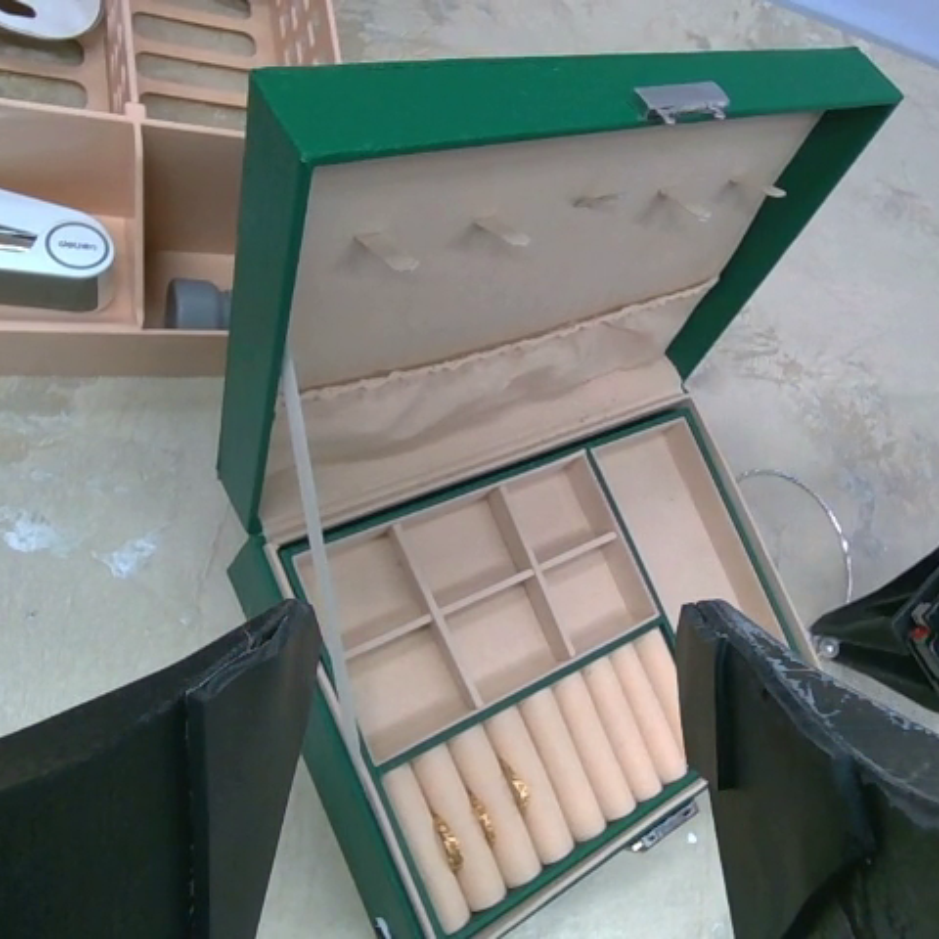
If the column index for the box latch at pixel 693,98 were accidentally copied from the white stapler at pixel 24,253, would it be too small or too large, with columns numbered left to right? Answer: too small
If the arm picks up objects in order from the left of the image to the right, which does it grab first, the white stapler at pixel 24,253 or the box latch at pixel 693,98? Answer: the white stapler
